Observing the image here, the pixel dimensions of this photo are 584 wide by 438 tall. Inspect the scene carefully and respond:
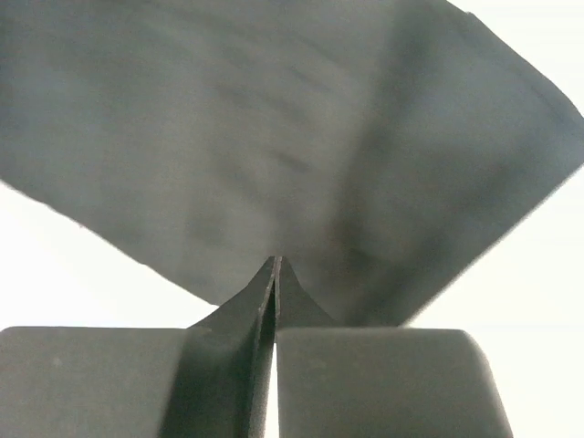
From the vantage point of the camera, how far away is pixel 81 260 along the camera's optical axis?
25.4 centimetres

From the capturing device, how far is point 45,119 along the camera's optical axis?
22.5 centimetres

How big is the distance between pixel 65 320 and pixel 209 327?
0.26m

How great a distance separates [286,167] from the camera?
191mm

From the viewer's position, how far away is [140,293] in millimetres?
248

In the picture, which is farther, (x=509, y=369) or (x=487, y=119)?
(x=509, y=369)

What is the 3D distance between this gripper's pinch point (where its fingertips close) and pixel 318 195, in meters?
0.06

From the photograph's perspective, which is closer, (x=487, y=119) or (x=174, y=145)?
(x=487, y=119)

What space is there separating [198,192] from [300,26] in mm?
104

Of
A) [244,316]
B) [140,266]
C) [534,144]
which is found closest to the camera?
[244,316]

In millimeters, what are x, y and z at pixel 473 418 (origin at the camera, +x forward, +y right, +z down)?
(29, 15, 16)

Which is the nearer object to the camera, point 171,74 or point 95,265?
point 171,74

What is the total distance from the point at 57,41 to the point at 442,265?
250 millimetres

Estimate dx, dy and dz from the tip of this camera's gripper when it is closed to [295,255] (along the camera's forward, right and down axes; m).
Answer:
(0.055, 0.008, 0.001)

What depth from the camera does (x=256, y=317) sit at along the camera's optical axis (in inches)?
3.34

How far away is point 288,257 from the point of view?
206mm

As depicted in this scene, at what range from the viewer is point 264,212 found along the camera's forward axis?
202 millimetres

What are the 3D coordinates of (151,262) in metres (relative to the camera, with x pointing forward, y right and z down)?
(0.237, -0.094, 0.025)

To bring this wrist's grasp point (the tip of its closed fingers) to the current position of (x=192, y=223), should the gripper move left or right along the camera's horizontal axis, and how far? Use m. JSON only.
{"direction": "left", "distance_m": 0.054}

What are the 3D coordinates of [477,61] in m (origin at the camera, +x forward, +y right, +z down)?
(0.150, 0.079, -0.069)

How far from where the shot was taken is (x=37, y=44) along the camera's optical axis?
0.21 meters

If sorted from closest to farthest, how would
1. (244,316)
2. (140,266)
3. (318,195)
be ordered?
(244,316)
(318,195)
(140,266)

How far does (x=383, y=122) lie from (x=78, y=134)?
185mm

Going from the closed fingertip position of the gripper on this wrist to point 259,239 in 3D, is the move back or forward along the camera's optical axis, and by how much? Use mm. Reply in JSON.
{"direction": "forward", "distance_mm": 59}

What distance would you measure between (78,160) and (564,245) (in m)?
0.28

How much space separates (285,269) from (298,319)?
0.05 m

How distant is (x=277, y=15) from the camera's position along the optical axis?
0.17 m
